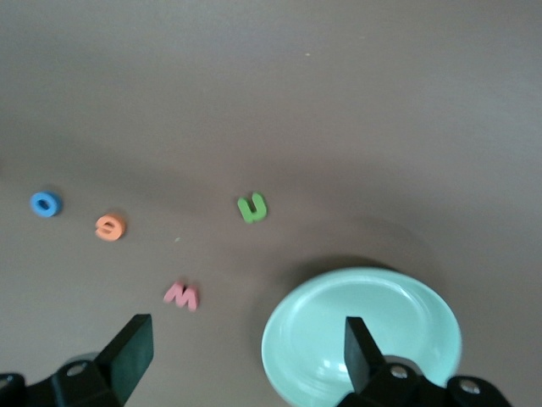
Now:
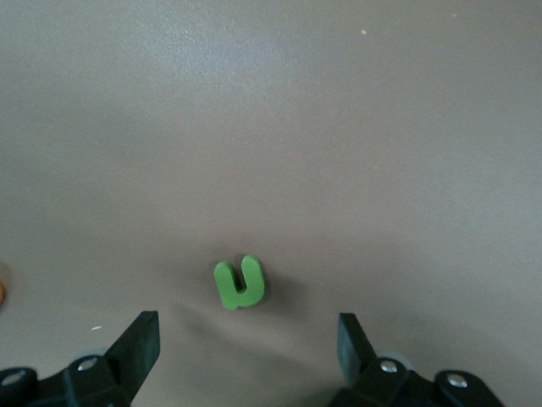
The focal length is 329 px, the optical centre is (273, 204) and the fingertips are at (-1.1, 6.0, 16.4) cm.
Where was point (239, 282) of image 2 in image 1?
[251, 207]
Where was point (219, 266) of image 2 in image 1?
[240, 200]
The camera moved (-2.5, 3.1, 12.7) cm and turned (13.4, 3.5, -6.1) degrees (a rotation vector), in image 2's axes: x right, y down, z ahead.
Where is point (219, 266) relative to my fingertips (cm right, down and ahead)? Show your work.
Same point in image 1: (240, 200)
Lens distortion: small
Without the rotation = (240, 200) rotated by (-13.4, -3.5, 6.1) degrees = (215, 274)
Shift in y = 274 - 266 = 8 px, too small to triangulate
Depth: about 17.1 cm
Right of the camera = (x - centre x) * depth / focal length = (219 - 273) * 17.1 / 329 = -2.8 cm
Down from the camera = (y - centre y) * depth / focal length = (266 - 204) * 17.1 / 329 = 3.2 cm
Offset = (right, down, depth) - fingertips = (-2.8, 3.2, 17.1) - (-1.1, 6.0, 16.4) = (-1.7, -2.8, 0.7) cm
Would the fingertips close on that exact spot? no
